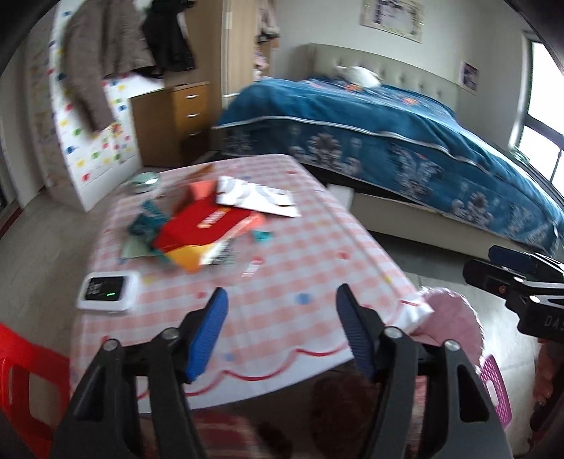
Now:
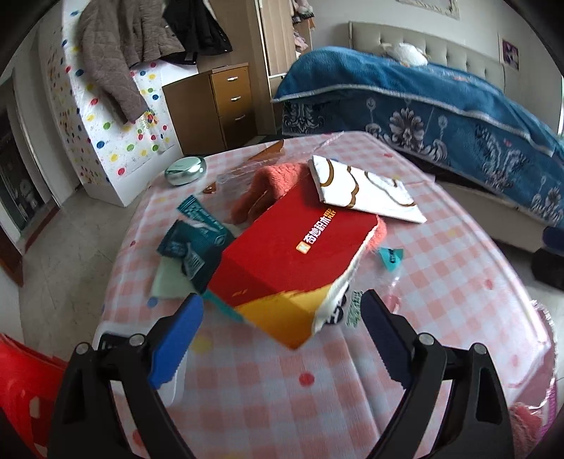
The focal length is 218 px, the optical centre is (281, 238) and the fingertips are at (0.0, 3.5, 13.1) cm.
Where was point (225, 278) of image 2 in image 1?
[162, 238]
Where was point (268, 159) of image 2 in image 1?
[200, 177]
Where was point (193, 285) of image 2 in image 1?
[149, 247]
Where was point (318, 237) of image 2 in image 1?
[211, 221]
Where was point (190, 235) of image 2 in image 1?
[149, 220]
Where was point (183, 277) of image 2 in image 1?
[143, 245]
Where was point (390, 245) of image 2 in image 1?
[265, 229]
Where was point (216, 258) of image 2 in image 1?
[160, 232]
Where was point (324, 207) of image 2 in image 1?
[220, 206]
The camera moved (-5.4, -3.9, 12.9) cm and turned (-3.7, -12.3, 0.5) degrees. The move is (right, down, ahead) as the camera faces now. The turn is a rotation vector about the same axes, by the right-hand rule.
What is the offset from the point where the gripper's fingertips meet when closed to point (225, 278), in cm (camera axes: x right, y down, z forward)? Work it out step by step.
In image 1: (162, 238)
Lens distortion: significant, but it mostly cancels in the depth
With the camera's turn undone = (162, 238) rotated by (3.7, 12.3, -0.5) degrees = (217, 225)
Disparity in y = 225 - 278 = -53 px
Pixels from centre = 225 - 238 = -13 px
Depth = (focal length * move down - pixels from centre * move ahead) / disparity = (218 * (-3.9) - (-13) * 12.9) / (-53) = (-850.2 - (-167.7)) / (-53) = -682.5 / (-53) = 12.9 cm
Right of the camera ~ -3.4 cm
Down from the camera ~ 2.5 cm
From the fingertips = (right, down, depth) - fingertips = (-3.4, 2.5, 12.9) - (0.0, 3.5, 13.1) = (-3.4, -1.0, -0.2) cm
Between the fingers? maybe
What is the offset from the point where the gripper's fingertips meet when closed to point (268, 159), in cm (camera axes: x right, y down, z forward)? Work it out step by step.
In image 1: (200, 177)
Lens distortion: too large to triangulate
Depth ~ 28.9 cm
Right of the camera ~ -1.8 cm
Down from the camera ~ -11.0 cm
From the fingertips = (right, down, depth) - fingertips = (-1.8, -11.0, 28.9) - (0.0, 3.5, 13.1) = (-1.8, -14.5, 15.8) cm
Between the fingers? no
